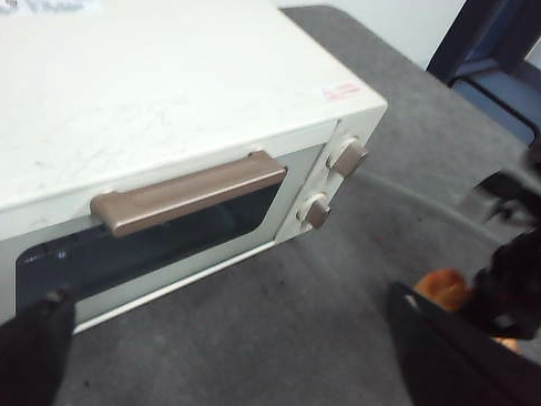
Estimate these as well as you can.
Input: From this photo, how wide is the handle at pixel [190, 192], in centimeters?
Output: 2.5
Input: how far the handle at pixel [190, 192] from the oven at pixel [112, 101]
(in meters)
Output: 0.082
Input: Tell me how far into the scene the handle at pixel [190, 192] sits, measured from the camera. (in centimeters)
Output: 31.1
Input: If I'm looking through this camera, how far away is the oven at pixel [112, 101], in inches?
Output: 13.1
